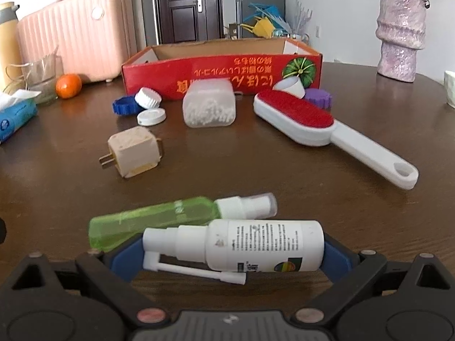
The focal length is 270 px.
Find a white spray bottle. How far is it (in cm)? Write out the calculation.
Pixel: (260, 245)
Endpoints: (233, 219), (233, 282)
Size in pixels = 282 - 219 = 63 px
Actual size ≈ 3.1 cm
Depth = focal length · actual size / size in pixels = 270 · 3.1 / 63 = 13.3 cm
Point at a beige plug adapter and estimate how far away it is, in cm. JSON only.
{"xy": [135, 152], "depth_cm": 24.8}
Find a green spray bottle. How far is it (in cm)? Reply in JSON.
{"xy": [158, 219], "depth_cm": 16.8}
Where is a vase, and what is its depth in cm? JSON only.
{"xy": [401, 34], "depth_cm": 48.8}
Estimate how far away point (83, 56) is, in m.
0.53
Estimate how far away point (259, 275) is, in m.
0.16
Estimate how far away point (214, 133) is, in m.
0.32
